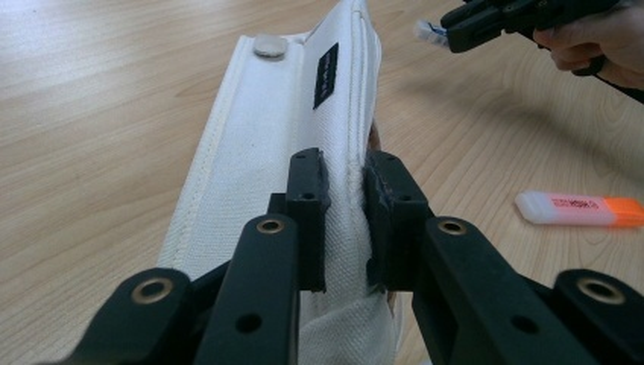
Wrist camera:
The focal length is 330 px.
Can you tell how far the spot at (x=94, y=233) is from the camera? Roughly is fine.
Maybe 16 centimeters.
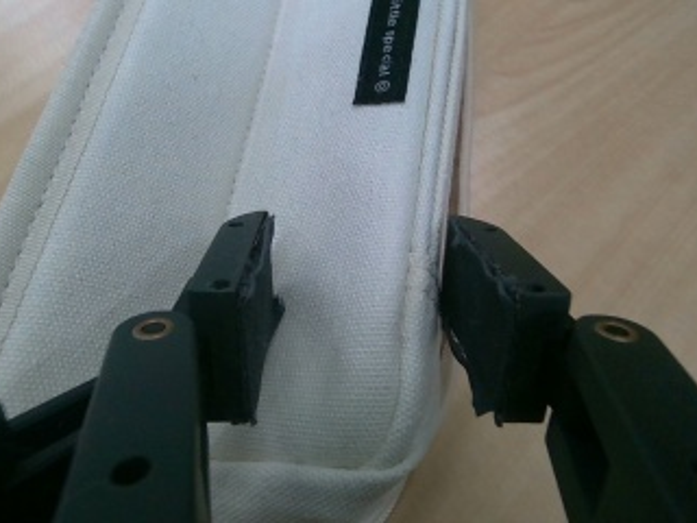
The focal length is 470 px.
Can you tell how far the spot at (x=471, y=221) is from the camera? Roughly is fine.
Maybe 11 centimeters.
